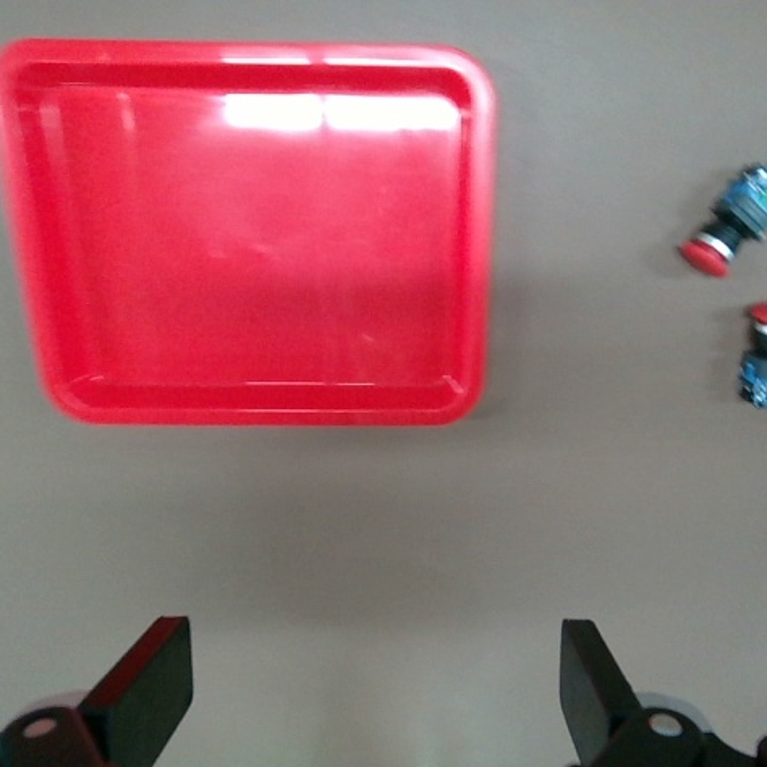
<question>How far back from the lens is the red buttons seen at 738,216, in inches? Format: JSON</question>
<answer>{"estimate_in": 17.5}</answer>
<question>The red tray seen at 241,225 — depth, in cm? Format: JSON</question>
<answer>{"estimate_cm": 46.2}</answer>
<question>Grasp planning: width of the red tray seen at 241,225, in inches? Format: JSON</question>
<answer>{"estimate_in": 13.1}</answer>
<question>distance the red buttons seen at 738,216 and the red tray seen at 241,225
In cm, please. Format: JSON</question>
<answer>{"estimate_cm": 35.9}</answer>
